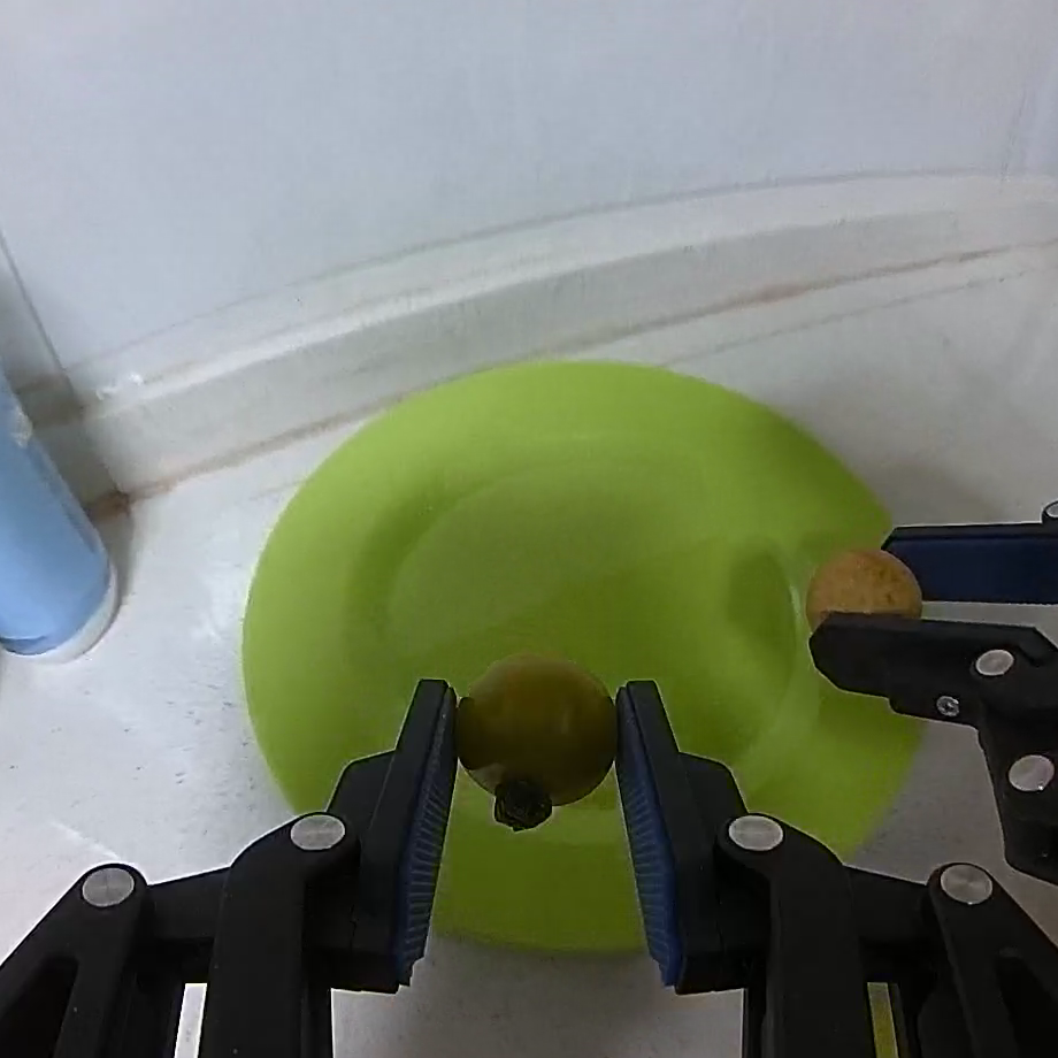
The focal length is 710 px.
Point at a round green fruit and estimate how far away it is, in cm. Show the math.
Position in the image: (536, 731)
Opposite edges: (495, 663), (579, 801)
Apparent span = √((579 - 495)² + (801 - 663)²) = 162 px
Real span ≈ 2.7 cm
Depth = focal length × real span / apparent span = 710 × 2.7 / 162 = 11.8 cm
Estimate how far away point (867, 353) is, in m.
0.332
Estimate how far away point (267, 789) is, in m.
0.196
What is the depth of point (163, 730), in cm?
20.8
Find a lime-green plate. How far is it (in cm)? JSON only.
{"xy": [427, 569], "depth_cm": 24.1}
